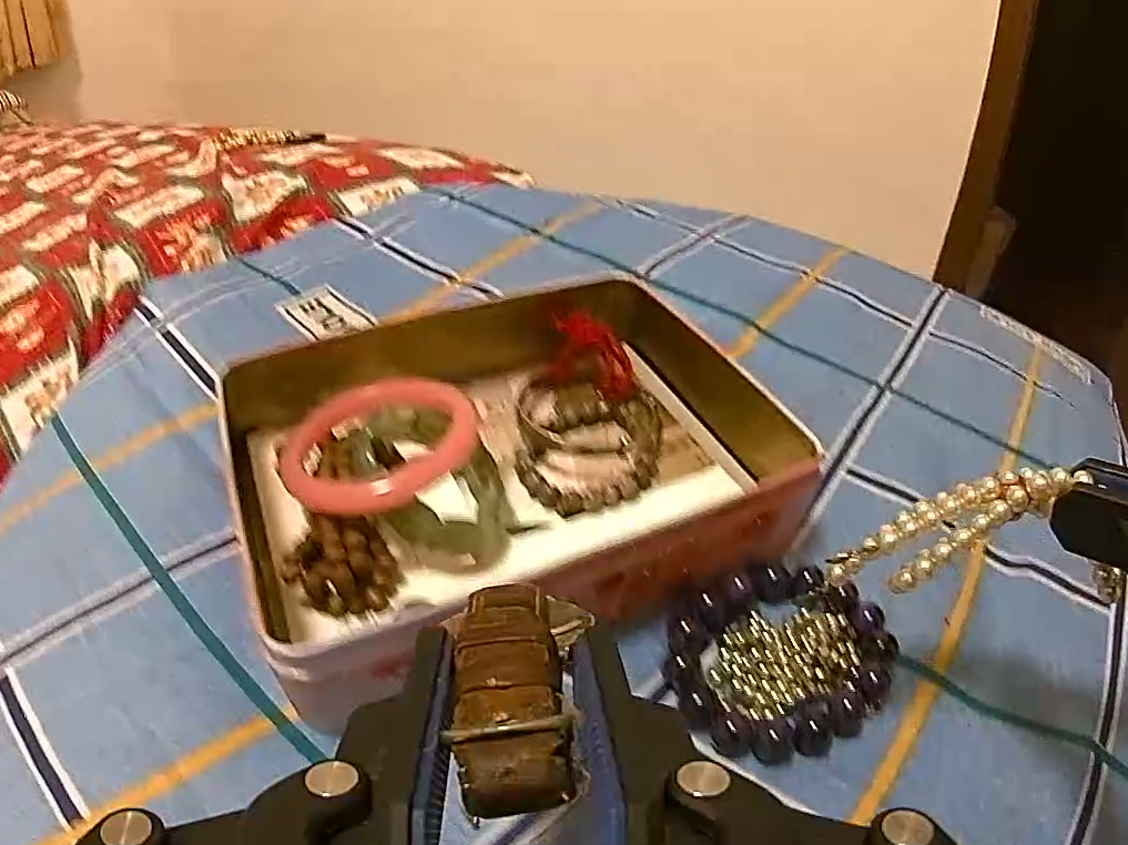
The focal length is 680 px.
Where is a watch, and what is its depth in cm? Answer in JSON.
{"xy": [511, 708], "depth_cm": 9.9}
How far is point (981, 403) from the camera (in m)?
0.308
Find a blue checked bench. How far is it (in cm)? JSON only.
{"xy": [115, 685], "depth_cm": 19.7}
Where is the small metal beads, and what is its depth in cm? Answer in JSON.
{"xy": [781, 669], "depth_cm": 20.8}
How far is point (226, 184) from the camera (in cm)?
50.3
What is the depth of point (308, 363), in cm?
28.1
